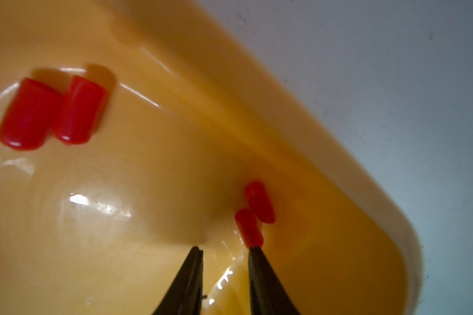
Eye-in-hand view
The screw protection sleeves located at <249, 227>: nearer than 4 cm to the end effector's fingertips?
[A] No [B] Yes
B
